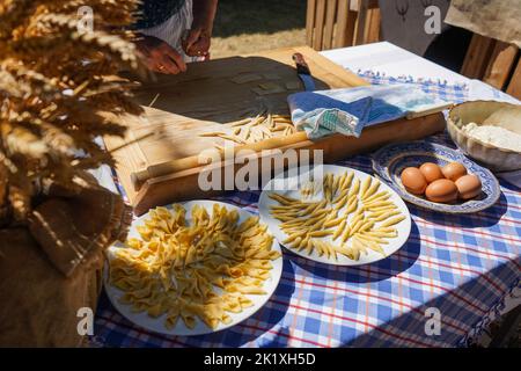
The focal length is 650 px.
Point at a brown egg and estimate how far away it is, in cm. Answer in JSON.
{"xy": [441, 191], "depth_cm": 126.6}
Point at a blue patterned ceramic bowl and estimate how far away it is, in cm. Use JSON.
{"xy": [440, 157], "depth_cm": 141.6}
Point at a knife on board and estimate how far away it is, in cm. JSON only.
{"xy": [303, 72], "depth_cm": 162.5}
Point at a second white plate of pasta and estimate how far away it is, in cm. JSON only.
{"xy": [192, 268], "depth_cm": 111.4}
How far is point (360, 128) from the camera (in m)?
1.384
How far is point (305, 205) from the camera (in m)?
1.259
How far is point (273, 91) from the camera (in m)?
1.548
